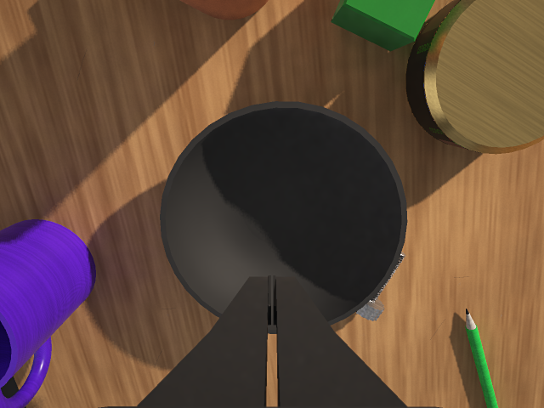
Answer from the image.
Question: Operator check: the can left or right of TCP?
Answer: Right

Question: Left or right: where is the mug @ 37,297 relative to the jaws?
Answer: Left

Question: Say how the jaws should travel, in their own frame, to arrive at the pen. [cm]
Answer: Right 15.1 cm, down 11.3 cm, forward 9.9 cm

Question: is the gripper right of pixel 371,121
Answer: No

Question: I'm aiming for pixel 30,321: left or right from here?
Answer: Left

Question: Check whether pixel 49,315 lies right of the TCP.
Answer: No

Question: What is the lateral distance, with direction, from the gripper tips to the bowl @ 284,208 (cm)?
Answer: Right 0.8 cm

